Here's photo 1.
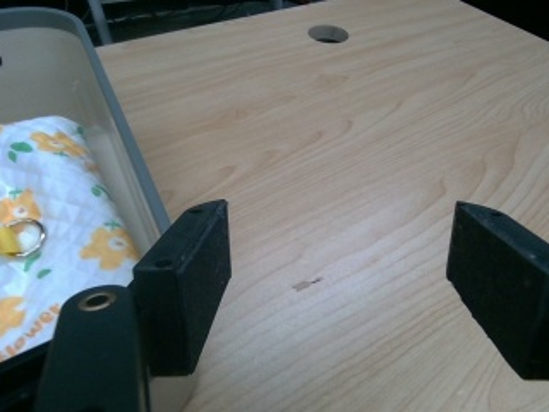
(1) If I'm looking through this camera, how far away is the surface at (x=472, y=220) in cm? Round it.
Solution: 8cm.
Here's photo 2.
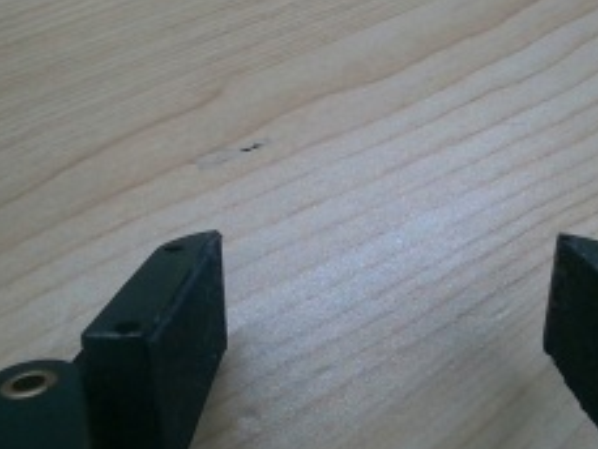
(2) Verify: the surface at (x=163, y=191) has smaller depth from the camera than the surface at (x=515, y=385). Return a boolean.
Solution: False
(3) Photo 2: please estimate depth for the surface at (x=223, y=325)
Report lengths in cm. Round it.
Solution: 11cm.
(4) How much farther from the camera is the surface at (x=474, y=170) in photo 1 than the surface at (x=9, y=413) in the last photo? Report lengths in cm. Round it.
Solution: 23cm.
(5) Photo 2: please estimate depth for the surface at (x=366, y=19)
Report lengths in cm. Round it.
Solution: 17cm.
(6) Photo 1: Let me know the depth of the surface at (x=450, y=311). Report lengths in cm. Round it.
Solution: 21cm.
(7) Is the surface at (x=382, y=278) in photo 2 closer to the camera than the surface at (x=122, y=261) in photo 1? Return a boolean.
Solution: True
